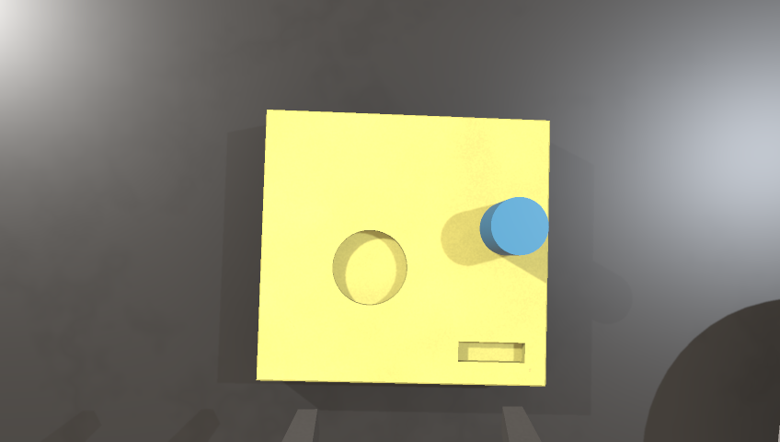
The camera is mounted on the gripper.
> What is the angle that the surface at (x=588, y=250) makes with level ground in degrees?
0°
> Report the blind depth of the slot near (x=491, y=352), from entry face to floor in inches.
0.2 in
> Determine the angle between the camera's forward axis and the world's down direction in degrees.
4°
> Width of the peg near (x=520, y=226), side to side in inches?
0.8 in
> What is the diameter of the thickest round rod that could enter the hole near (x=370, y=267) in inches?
1.1 in
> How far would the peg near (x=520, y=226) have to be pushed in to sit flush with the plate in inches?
0.8 in
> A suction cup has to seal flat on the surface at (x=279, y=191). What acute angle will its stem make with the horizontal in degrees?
90°
